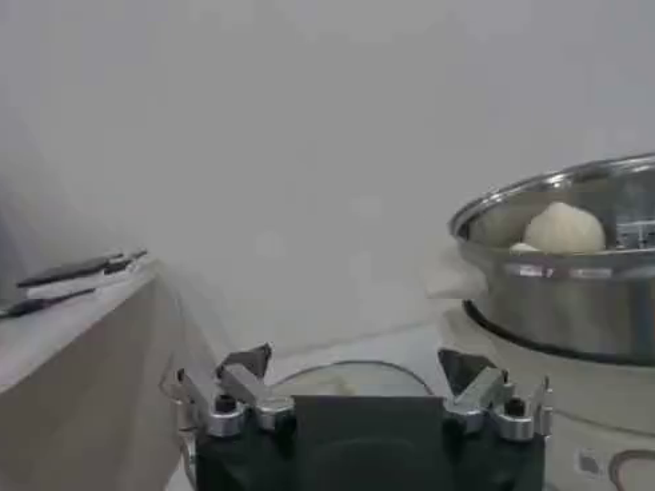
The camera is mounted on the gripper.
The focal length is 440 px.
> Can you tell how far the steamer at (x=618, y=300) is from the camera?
0.247 m
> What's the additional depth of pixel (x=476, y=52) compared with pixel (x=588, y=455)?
0.296 m
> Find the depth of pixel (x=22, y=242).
0.727 m
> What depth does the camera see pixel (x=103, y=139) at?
0.675 m
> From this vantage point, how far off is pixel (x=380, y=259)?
0.692 m
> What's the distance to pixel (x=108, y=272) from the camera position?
0.650 m
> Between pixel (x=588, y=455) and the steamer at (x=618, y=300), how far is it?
0.134 m
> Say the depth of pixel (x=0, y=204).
0.714 m
